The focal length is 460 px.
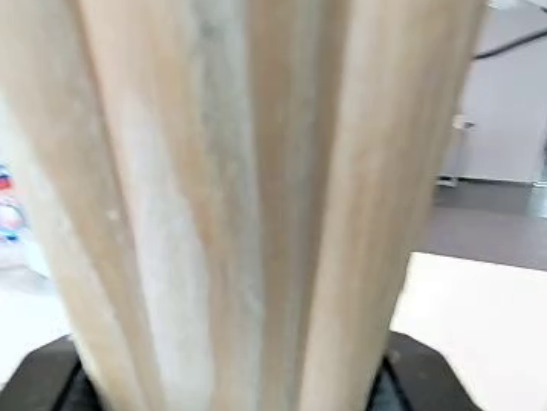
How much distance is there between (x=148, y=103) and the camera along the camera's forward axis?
0.145ft

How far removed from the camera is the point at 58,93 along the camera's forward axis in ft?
0.147

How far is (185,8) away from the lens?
0.041m

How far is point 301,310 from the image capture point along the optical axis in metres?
0.056

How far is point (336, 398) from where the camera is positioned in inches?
2.52

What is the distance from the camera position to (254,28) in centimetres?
4.2

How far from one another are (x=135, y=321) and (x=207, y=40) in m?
0.033

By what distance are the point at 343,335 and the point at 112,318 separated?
1.17 inches

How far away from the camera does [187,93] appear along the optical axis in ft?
0.142

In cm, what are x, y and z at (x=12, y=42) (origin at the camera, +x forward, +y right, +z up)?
(4.3, -2.3, 1.4)

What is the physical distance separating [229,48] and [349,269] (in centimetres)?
2.7

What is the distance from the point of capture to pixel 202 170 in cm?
4.7

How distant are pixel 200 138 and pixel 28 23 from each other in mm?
17

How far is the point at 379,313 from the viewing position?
59 millimetres

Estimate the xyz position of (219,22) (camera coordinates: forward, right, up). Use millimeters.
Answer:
(41, -5, 14)

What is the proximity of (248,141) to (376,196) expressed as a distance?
1.5 cm

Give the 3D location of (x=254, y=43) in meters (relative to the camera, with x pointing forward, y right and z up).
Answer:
(0.042, -0.002, 0.013)

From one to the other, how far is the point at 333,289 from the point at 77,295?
1.25 inches
